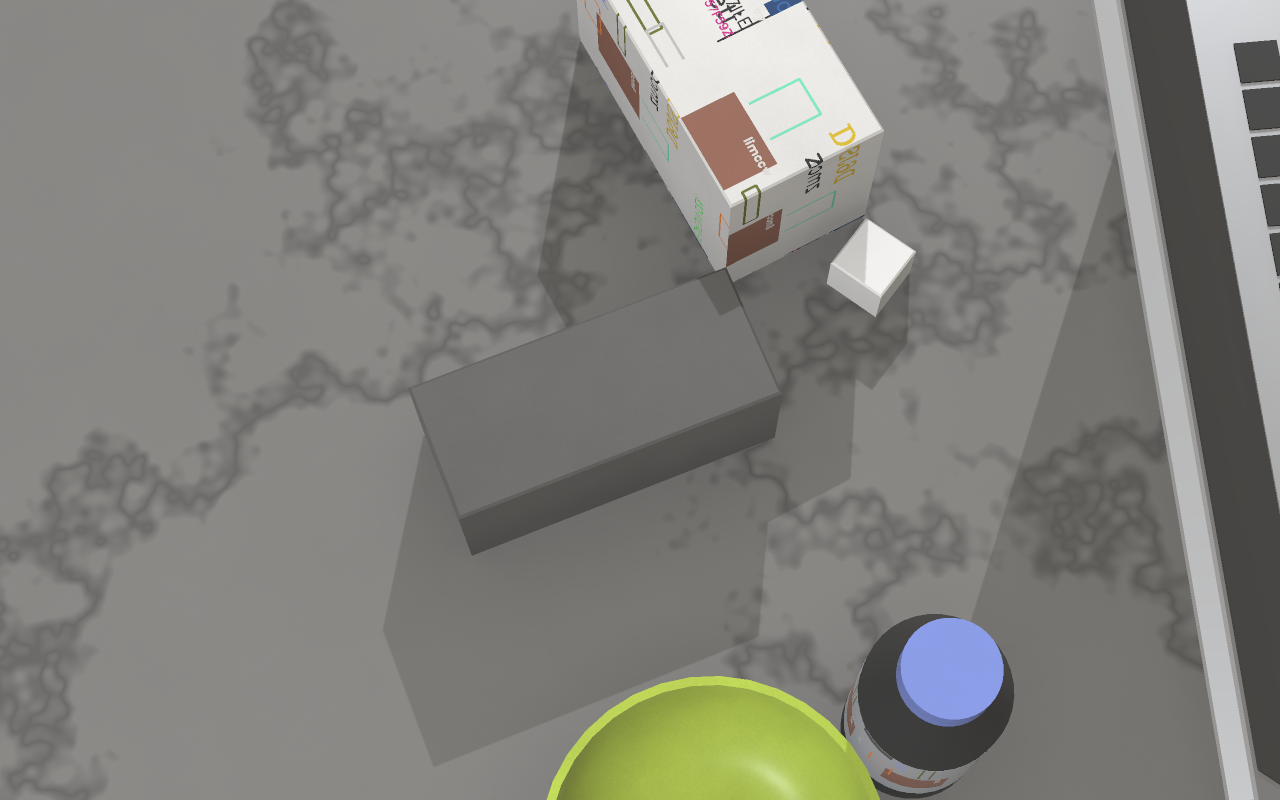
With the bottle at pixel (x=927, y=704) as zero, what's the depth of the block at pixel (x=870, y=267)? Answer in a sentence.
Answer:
The extra depth of the block at pixel (x=870, y=267) over the bottle at pixel (x=927, y=704) is 14.0 centimeters.
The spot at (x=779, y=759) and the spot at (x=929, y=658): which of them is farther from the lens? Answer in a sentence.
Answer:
Of the spot at (x=779, y=759) and the spot at (x=929, y=658), the one with the larger depth is the spot at (x=779, y=759).
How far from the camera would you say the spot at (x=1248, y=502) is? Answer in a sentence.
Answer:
The camera sees the spot at (x=1248, y=502) at a depth of 65.5 centimeters.
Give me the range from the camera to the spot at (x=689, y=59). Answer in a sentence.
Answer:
The image puts the spot at (x=689, y=59) at a depth of 73.5 centimeters.
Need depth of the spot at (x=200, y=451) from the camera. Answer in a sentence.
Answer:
The z-distance from the camera to the spot at (x=200, y=451) is 77.4 centimeters.
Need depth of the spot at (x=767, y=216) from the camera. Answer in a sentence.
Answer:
The depth at the spot at (x=767, y=216) is 74.5 centimeters.
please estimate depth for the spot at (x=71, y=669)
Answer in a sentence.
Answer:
The depth at the spot at (x=71, y=669) is 75.1 centimeters.
